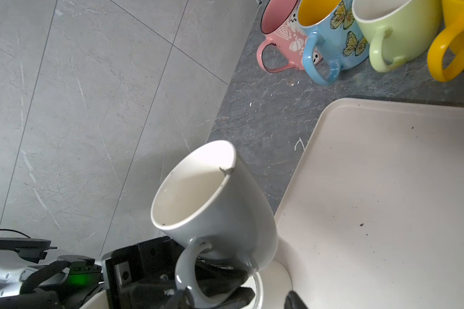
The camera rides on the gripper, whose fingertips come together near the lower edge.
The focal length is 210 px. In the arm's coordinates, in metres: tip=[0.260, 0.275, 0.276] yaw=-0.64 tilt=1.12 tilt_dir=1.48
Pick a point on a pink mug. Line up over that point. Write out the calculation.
Pink mug: at (282, 31)
Where the gripper would land: (385, 284)
Error right in the image: about -0.029 m
Error up in the image: about 0.367 m
Image right, in the arm's axes = (cos(yaw), sin(yaw)) = (cos(-0.64), sin(-0.64)) = (0.802, -0.597)
Image up, in the arm's axes = (-sin(yaw), cos(yaw)) = (0.597, 0.802)
Move = error right * image right + error up * image up = -0.029 * (0.802, -0.597) + 0.367 * (0.597, 0.802) = (0.196, 0.312) m
New position = tip + move = (0.260, 0.275) + (0.196, 0.312) = (0.456, 0.587) m
Length of the move = sqrt(0.196^2 + 0.312^2) = 0.368 m
Already lined up (within 0.02 m)? 0.368 >= 0.02, so no
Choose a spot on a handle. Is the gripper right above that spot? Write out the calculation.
Handle: at (442, 75)
Where the gripper would land: (385, 284)
Error right in the image: about 0.116 m
Error up in the image: about 0.200 m
Image right, in the arm's axes = (cos(yaw), sin(yaw)) = (cos(-0.64), sin(-0.64)) = (0.802, -0.597)
Image up, in the arm's axes = (-sin(yaw), cos(yaw)) = (0.597, 0.802)
Move = error right * image right + error up * image up = 0.116 * (0.802, -0.597) + 0.200 * (0.597, 0.802) = (0.212, 0.091) m
New position = tip + move = (0.260, 0.275) + (0.212, 0.091) = (0.472, 0.366) m
Length of the move = sqrt(0.212^2 + 0.091^2) = 0.231 m
Lined up (within 0.02 m)? 0.231 >= 0.02, so no
